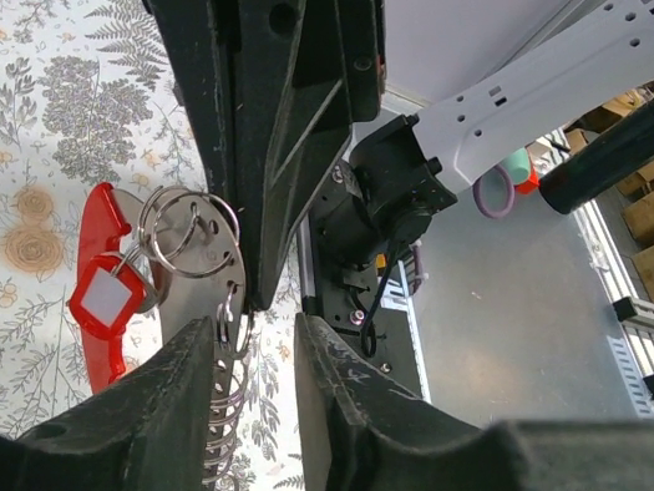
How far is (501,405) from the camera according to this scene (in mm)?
569

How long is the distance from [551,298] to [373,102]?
612 mm

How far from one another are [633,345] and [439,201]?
0.481 metres

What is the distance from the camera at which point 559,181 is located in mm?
842

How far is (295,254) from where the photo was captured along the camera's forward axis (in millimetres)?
526

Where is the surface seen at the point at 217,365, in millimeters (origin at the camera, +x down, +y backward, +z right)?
(35, -151, -32)

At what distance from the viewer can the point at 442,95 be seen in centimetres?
83.4

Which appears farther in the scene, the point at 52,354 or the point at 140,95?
the point at 140,95

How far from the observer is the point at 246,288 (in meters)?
0.151

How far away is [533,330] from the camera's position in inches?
26.28

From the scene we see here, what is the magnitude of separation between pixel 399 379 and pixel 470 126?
232 mm

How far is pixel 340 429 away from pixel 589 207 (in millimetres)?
970

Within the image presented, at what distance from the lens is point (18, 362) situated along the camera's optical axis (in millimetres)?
335

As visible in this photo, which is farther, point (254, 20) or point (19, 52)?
point (19, 52)

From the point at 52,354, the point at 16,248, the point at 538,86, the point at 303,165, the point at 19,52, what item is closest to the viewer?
the point at 303,165

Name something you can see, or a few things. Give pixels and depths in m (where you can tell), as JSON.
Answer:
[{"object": "red fob", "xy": [95, 221]}, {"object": "red tag", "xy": [106, 298], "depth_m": 0.180}]

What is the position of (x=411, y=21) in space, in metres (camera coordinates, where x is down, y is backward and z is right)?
(-0.290, -0.720, 0.107)

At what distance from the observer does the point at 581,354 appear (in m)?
0.697
